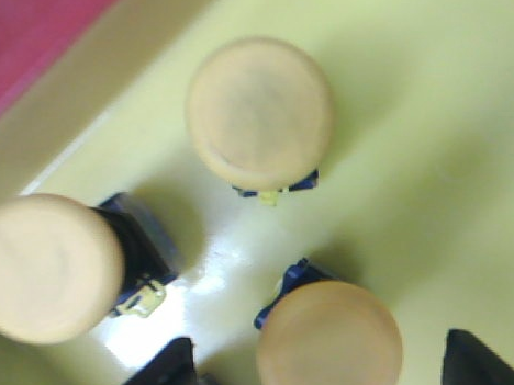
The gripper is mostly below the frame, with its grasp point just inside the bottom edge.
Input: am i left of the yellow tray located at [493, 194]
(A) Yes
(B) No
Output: A
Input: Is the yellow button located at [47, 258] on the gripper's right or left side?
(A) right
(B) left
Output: B
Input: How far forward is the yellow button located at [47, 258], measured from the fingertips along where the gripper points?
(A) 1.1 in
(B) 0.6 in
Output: A
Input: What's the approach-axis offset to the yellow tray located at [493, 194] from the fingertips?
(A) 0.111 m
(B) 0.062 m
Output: A
